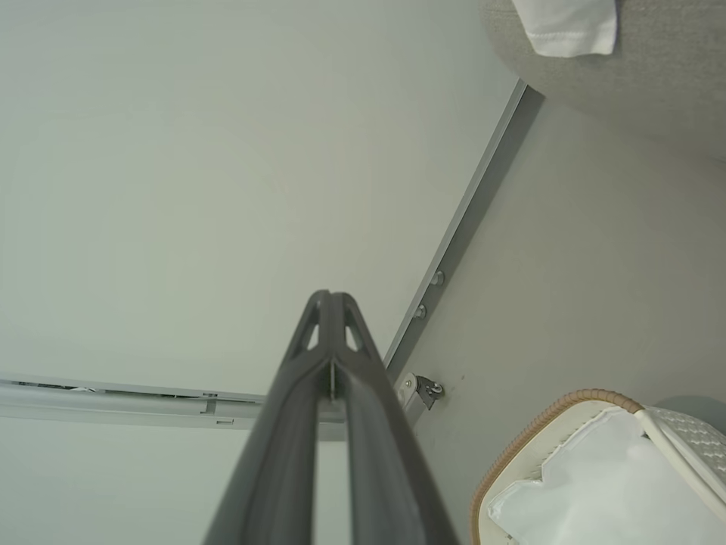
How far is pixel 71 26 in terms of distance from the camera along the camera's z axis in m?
0.457

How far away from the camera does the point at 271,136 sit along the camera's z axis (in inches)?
24.34

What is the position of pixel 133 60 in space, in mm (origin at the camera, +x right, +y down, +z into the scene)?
(-338, -315, 503)

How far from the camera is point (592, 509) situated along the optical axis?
0.457 meters

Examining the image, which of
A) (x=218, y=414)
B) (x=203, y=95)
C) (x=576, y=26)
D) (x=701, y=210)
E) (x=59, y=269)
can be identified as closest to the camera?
(x=576, y=26)

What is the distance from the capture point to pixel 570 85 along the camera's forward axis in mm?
308

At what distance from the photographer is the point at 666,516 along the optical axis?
1.300ft

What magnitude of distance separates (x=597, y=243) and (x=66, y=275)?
901 mm

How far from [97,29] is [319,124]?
35.1cm

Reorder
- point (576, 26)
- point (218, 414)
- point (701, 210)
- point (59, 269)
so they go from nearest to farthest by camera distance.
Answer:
point (576, 26) < point (701, 210) < point (59, 269) < point (218, 414)

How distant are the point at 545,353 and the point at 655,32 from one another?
51.3 centimetres

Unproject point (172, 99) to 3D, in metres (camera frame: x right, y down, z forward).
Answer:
(-0.300, -0.273, 0.548)

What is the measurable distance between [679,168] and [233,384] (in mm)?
917

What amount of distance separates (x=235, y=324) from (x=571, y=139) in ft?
2.380

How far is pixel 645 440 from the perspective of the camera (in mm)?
420

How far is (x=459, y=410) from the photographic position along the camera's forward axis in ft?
2.607

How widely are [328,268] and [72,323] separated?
53.8cm

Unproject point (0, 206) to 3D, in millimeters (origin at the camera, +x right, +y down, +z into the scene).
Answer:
(-604, -111, 537)

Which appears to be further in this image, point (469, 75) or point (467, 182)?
point (467, 182)

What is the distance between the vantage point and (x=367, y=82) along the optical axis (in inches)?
23.99

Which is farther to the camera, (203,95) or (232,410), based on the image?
(232,410)

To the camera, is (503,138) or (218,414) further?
(218,414)

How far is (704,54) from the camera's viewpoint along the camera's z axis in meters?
0.187
